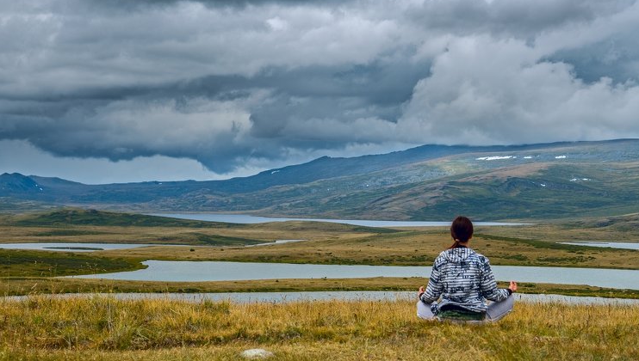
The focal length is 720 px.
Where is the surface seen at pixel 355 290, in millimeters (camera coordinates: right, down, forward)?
(3321, 10157, 65920)

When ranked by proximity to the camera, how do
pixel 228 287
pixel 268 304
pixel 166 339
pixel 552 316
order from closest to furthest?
pixel 166 339 < pixel 552 316 < pixel 268 304 < pixel 228 287

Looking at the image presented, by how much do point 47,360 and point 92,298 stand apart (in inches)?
309

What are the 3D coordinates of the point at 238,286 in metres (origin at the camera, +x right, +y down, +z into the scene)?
(-8.34, 10.99, 74.06)

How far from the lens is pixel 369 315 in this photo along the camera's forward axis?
1889 cm

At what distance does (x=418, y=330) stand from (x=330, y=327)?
2.37 metres

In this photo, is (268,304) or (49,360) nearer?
(49,360)

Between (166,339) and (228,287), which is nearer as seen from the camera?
(166,339)

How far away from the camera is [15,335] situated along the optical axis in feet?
51.3

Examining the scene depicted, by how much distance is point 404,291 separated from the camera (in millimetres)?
60805

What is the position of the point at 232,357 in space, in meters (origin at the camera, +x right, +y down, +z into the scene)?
(-1.57, 3.25, 13.09)

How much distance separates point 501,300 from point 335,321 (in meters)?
4.27

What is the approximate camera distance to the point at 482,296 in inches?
642

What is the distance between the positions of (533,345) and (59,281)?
154ft

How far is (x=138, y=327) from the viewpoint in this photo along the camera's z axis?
1644 centimetres

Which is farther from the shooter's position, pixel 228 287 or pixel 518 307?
pixel 228 287

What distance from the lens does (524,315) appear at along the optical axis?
1902 cm

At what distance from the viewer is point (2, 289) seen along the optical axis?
195 ft

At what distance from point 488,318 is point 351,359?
4898 millimetres

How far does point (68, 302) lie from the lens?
803 inches

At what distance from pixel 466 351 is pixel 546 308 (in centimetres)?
938

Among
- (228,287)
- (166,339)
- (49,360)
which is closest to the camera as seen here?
(49,360)

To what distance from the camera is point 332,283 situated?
7574 centimetres
